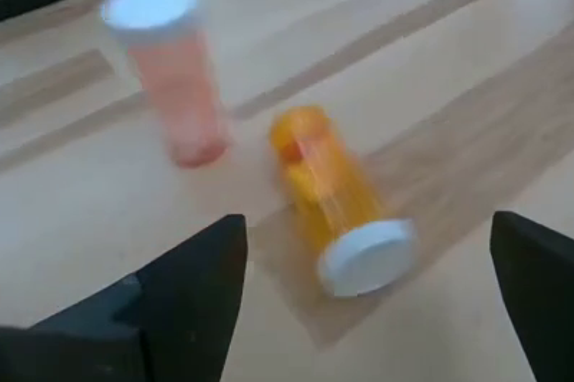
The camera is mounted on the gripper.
Suppose a robot must pull the paler bottle seen at <171, 75>, not push it, so it ends up further off-centre in the image. Which side of the paler bottle seen at <171, 75> should the gripper hold, left or right? Answer: left
Tracing a straight line with your finger from the orange bottle seen at <326, 187> toward the paler bottle seen at <171, 75>, do you move right or left? Answer: left
